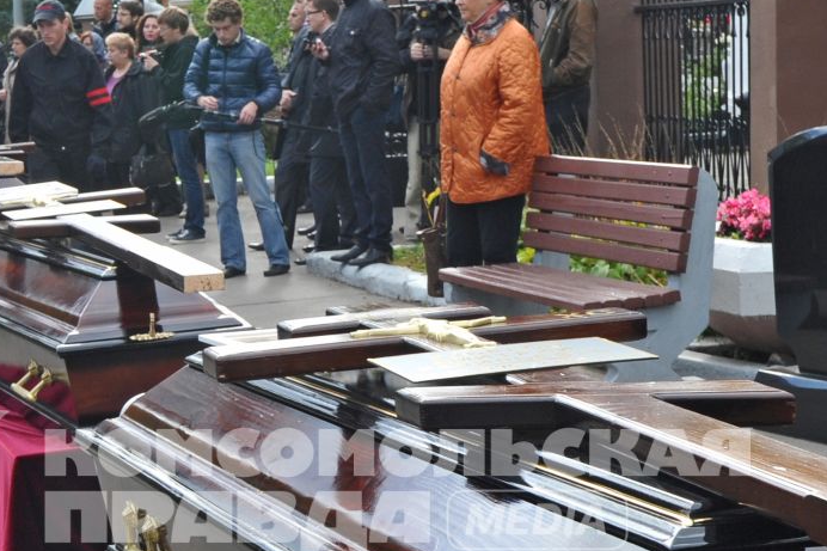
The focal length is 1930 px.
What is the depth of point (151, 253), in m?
4.727
